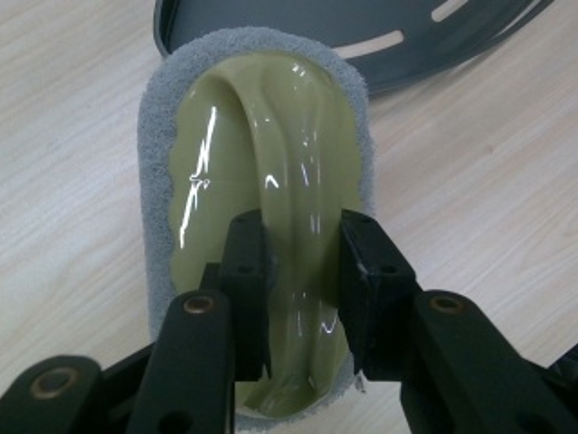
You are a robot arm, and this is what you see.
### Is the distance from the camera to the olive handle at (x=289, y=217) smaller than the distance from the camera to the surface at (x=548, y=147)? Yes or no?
yes

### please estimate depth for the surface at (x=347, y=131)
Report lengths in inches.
The surface at (x=347, y=131) sits about 4.4 inches away.

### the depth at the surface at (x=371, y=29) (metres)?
Maybe 0.234 metres.

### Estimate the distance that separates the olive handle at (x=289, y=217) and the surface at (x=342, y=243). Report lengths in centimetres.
Straight line: 1.4 centimetres.

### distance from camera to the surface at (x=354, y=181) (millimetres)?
It's about 115 millimetres away.

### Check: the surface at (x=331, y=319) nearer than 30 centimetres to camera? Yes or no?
yes

